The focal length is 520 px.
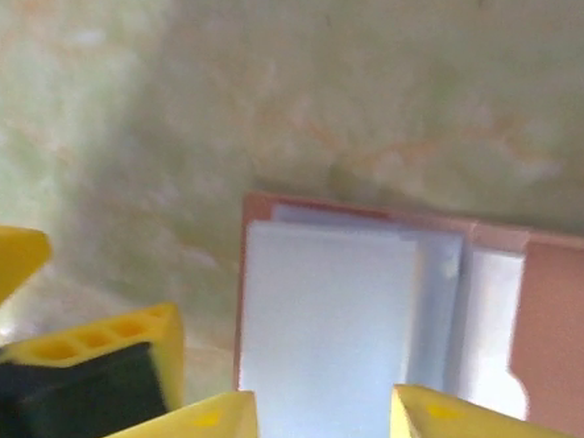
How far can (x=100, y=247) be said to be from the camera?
253mm

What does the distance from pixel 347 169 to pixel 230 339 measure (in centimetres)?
8.7

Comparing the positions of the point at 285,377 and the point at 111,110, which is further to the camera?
the point at 111,110

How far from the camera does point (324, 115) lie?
18.5 cm

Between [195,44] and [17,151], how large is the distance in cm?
13.5

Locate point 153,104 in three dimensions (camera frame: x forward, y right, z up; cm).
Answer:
(22.9, -6.1, 5.1)

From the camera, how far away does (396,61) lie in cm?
17.0

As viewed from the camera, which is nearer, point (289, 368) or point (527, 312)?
point (527, 312)

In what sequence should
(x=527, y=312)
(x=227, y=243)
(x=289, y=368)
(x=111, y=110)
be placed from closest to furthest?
(x=527, y=312)
(x=289, y=368)
(x=227, y=243)
(x=111, y=110)

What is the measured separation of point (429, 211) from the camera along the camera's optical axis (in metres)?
0.167

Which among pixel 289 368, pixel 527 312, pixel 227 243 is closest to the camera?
pixel 527 312

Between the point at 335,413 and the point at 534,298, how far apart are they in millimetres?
78

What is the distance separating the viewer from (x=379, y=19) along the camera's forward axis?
0.172 metres

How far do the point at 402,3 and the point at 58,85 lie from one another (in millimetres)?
182

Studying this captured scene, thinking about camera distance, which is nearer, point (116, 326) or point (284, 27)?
point (116, 326)

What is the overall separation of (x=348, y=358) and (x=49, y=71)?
0.687 feet

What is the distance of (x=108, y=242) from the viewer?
25.0cm

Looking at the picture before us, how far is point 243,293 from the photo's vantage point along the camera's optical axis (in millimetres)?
195

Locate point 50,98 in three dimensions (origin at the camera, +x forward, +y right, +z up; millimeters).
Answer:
(266, -124, 62)

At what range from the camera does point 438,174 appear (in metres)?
0.165

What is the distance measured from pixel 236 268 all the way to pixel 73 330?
70 mm

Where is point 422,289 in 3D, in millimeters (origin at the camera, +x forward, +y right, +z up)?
(167, 43, -23)

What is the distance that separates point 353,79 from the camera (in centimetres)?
17.8
